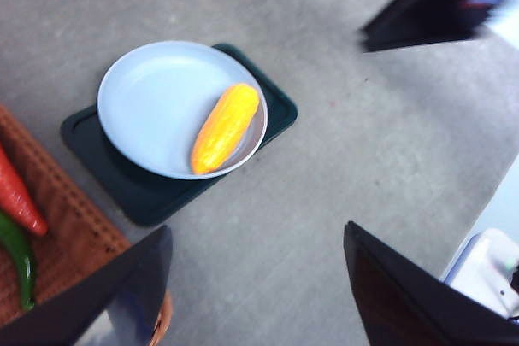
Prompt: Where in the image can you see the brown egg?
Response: No brown egg in view

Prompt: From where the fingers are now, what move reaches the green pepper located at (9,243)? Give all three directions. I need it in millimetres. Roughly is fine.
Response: 221 mm to the left, 133 mm down and 185 mm forward

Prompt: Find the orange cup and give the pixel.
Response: Not in view

